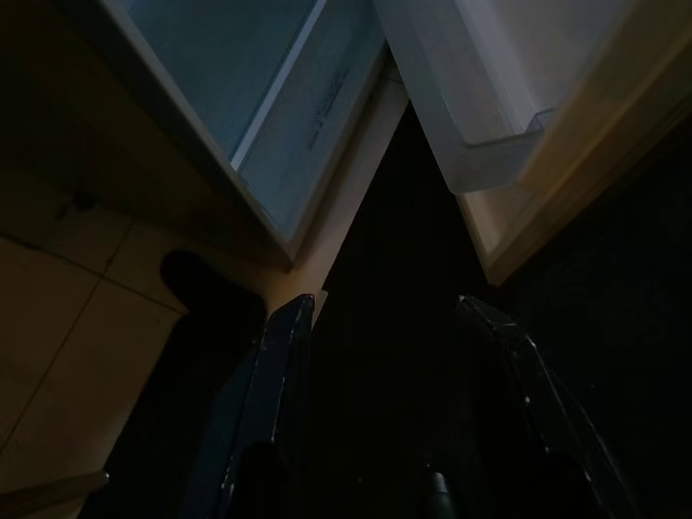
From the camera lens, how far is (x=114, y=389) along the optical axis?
0.648m

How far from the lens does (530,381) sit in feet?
0.246

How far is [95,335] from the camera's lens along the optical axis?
2.233ft

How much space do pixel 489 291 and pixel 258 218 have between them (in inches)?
13.49

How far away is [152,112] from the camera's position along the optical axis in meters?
0.295

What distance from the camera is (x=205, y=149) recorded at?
347 mm

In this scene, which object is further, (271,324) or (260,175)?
(260,175)

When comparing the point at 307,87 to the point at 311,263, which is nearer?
the point at 307,87

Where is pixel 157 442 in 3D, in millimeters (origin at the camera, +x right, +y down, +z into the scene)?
(-269, 258, 614)

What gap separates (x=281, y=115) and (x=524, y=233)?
0.290 metres

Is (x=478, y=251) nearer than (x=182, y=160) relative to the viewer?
No

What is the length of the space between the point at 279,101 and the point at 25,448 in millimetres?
612

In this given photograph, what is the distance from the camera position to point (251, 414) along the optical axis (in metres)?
0.069

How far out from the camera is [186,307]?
68.1 centimetres

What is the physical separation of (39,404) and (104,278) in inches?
8.07

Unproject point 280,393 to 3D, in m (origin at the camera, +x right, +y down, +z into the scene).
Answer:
(-0.011, 0.022, 0.072)

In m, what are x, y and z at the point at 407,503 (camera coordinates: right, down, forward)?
(0.073, 0.311, 0.558)

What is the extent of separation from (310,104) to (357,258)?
0.786 ft

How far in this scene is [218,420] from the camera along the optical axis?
71 mm

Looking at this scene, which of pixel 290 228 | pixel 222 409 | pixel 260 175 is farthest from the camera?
pixel 290 228

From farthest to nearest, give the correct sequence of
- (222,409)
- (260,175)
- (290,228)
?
(290,228) → (260,175) → (222,409)

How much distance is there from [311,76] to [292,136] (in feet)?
0.253

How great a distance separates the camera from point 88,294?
2.317 feet
